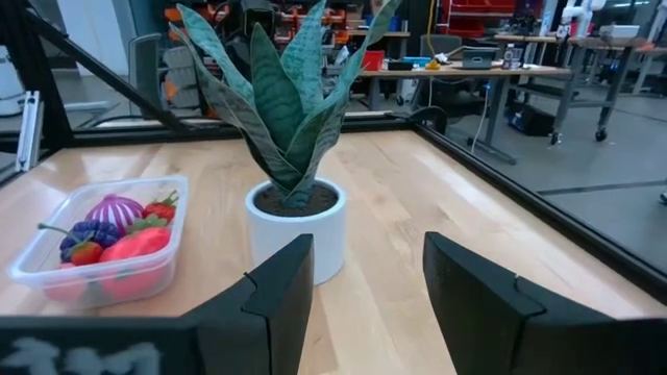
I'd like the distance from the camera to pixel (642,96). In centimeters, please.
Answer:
556.8 centimeters
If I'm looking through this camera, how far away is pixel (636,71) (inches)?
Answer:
201.1 inches
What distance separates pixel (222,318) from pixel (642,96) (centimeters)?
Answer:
768.9 centimeters
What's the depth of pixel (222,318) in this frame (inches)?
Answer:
2.2 inches
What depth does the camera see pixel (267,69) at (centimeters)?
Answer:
26.1 centimeters
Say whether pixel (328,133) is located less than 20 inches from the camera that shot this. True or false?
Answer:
true
